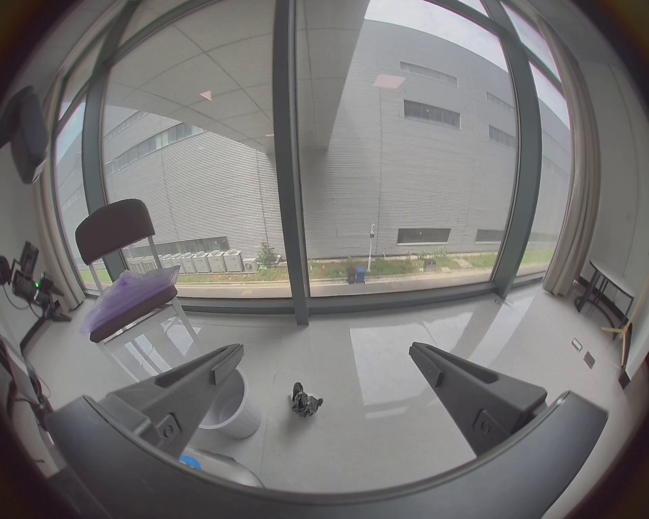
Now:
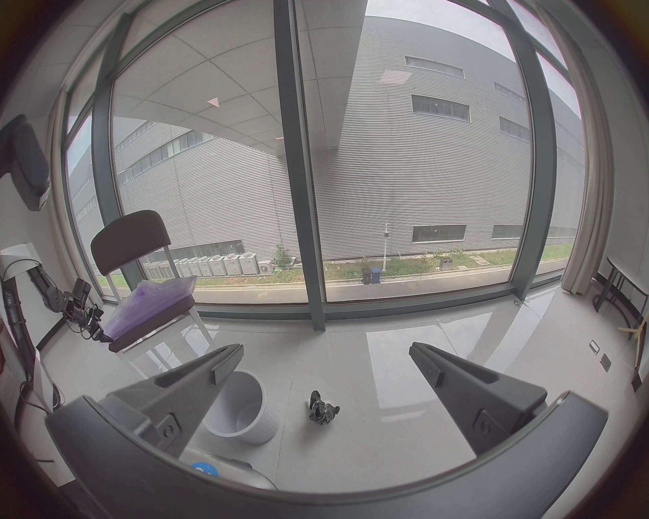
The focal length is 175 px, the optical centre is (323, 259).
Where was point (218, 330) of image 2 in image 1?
[202, 325]
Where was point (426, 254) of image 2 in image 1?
[410, 255]
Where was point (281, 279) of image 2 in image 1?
[265, 277]
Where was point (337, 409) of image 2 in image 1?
[320, 401]
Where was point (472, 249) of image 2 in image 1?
[456, 252]
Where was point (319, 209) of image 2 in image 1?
[306, 208]
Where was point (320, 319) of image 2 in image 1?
[303, 313]
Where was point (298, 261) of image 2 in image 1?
[283, 259]
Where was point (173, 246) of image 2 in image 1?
[157, 239]
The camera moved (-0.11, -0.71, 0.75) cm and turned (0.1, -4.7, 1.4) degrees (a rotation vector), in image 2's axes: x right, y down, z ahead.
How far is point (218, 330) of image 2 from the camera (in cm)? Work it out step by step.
In image 1: (202, 325)
Lens distortion: too large to triangulate
Estimated depth: about 95.7 cm
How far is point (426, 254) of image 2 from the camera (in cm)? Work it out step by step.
In image 1: (410, 255)
Lens distortion: too large to triangulate
Estimated depth: about 86.7 cm
